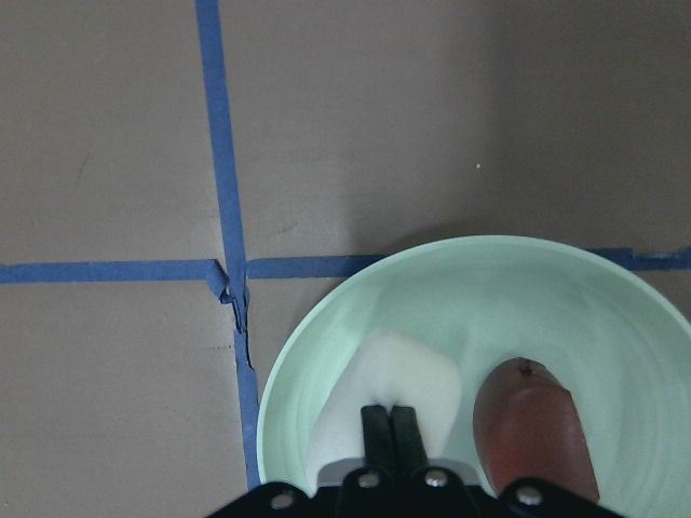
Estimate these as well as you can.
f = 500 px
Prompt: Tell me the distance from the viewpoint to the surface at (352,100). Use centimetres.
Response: 21.5 cm.

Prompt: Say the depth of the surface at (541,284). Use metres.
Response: 0.213 m.

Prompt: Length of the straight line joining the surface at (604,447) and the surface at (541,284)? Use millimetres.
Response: 84 mm.

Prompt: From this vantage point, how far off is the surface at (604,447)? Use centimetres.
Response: 22.9 cm.

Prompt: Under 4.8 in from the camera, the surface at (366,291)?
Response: No.

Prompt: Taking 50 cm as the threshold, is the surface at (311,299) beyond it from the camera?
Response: No.

